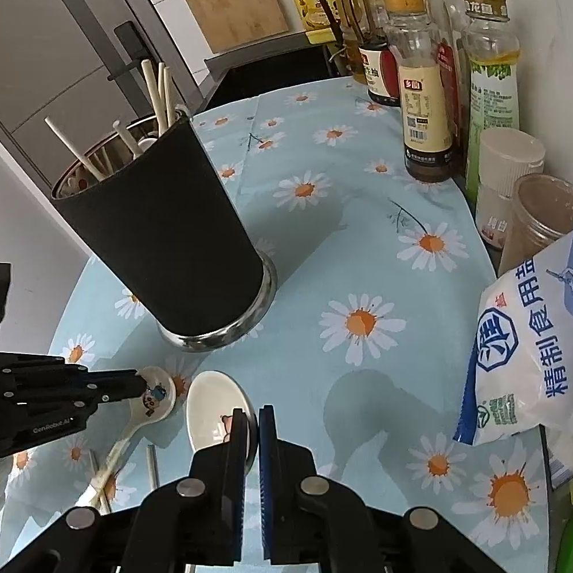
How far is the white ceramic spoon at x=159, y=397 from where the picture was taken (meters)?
0.276 m from the camera.
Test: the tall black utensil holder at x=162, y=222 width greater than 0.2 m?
nope
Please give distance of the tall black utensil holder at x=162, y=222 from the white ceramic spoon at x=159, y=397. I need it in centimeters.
I'd say 14.3 cm.
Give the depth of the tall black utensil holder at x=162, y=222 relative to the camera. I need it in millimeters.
That's 200 mm.
